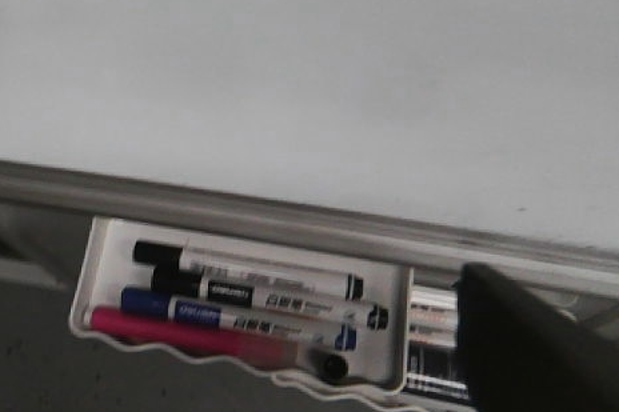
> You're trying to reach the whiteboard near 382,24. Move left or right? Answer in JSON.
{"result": "right"}
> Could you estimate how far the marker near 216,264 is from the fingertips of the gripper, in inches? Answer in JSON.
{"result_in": 11.5}
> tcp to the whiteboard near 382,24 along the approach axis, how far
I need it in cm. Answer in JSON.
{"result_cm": 11.8}
